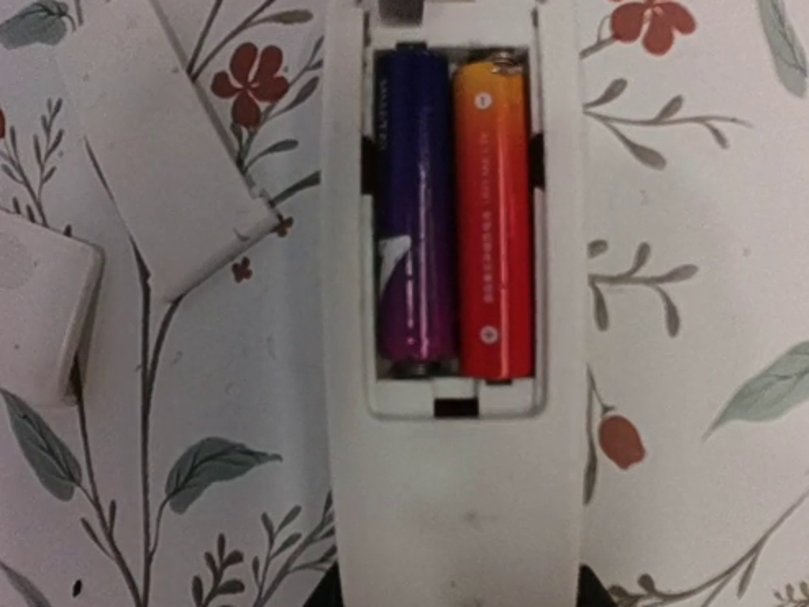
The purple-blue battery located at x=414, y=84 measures 1.0 cm across.
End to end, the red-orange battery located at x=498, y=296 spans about 4.3 cm.
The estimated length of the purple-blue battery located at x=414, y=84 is 4.5 cm.
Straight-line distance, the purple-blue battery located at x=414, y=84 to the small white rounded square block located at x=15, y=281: 9.0 cm.
